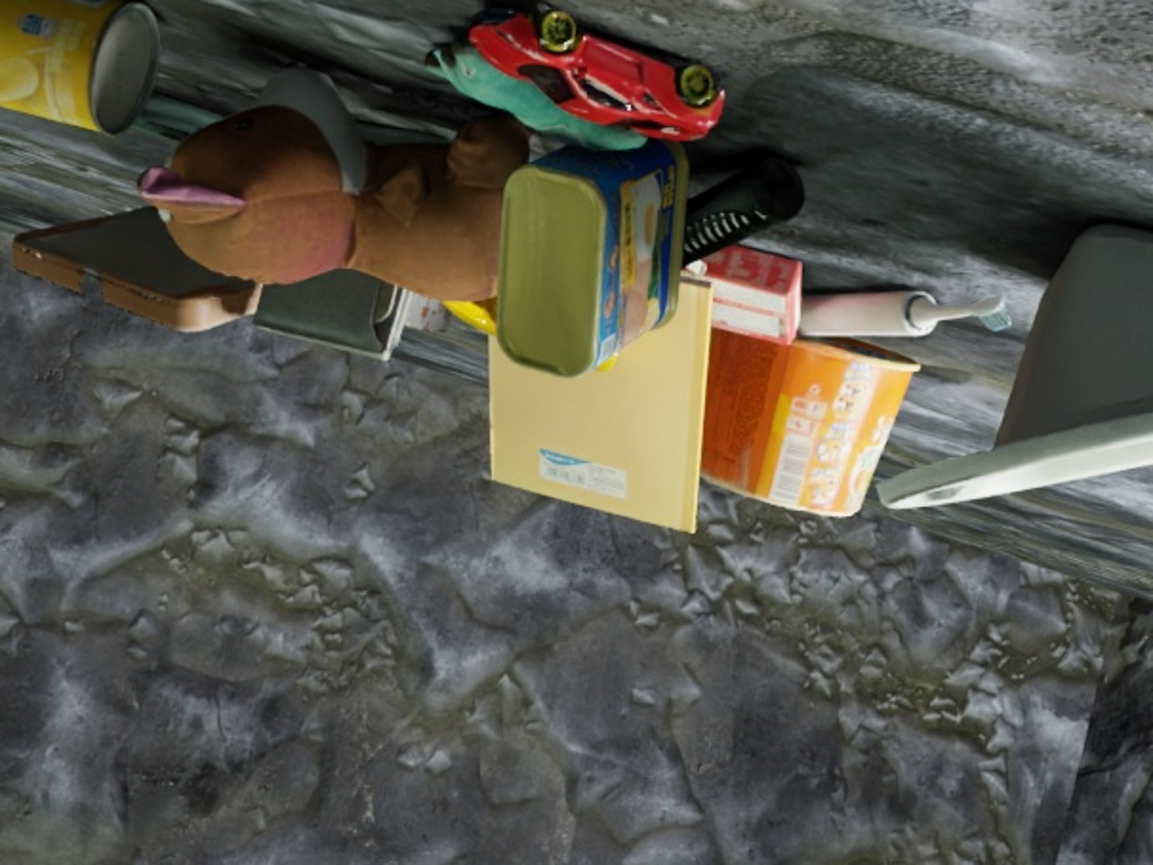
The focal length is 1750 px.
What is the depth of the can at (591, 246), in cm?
80.0
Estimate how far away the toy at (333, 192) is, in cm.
89.7
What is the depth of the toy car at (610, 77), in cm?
70.0
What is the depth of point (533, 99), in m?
0.746
